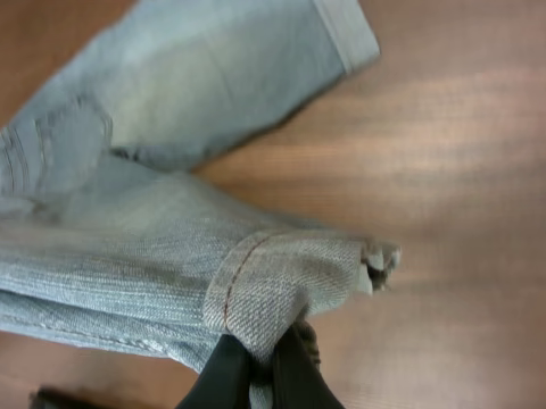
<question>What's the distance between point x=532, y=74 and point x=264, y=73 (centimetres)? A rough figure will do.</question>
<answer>Around 23 cm.</answer>
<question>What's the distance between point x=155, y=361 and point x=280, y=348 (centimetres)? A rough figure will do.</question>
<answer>Around 44 cm.</answer>
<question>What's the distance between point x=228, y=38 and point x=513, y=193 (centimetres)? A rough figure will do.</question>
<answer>Around 31 cm.</answer>
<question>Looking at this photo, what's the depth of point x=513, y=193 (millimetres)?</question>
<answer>Around 296 mm.</answer>
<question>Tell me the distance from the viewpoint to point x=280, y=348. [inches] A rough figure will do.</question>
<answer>Around 3 in.</answer>
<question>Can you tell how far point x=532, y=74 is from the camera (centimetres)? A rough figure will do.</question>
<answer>Around 29 cm.</answer>
